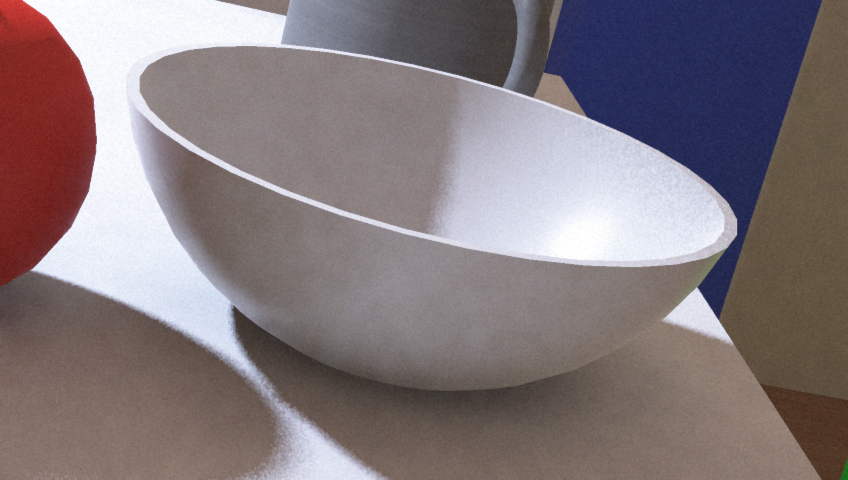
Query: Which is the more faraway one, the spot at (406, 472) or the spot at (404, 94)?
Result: I'd go with the spot at (404, 94).
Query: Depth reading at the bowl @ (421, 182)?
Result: Roughly 0.447 m from the viewpoint.
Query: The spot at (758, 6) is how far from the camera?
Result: Estimated at 1.851 m.
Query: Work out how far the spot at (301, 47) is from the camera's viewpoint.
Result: The depth is 0.441 m.
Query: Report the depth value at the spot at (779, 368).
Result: Somewhere near 3.088 m.
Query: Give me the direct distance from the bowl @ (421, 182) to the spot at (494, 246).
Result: It comes to 0.027 m.
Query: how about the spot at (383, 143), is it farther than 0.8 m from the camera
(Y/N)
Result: N.
